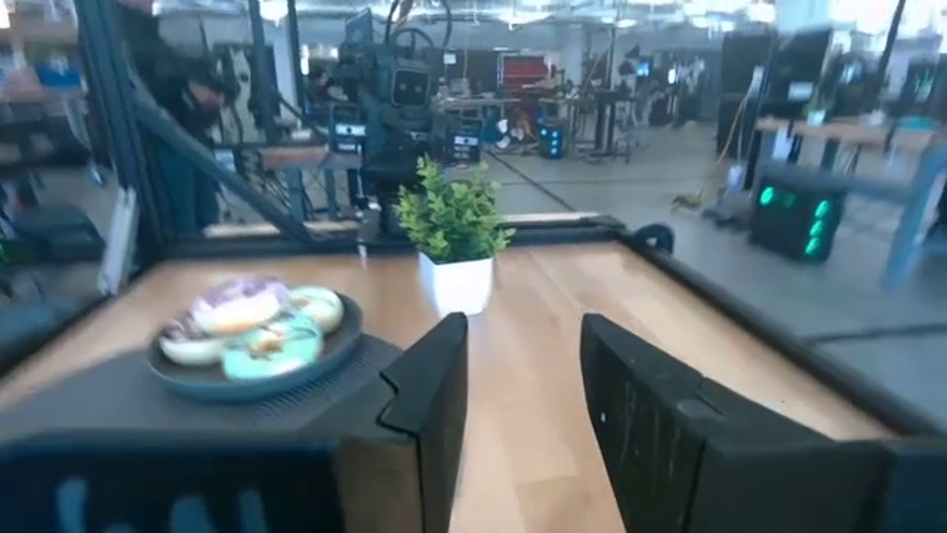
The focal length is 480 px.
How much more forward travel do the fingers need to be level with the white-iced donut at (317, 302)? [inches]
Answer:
About 14.0 in along the axis.
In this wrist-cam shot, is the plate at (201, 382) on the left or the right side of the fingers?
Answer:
Left, no doubt.
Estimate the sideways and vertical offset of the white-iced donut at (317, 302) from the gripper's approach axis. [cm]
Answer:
You'd move 17.2 cm to the left and 15.1 cm down.
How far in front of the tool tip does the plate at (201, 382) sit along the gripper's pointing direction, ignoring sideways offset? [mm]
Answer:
The plate at (201, 382): 256 mm.
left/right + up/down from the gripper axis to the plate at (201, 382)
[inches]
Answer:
In the gripper's own frame, pointing the fingers straight at the plate at (201, 382) calls for a shift of 9.7 in to the left and 7.2 in down.
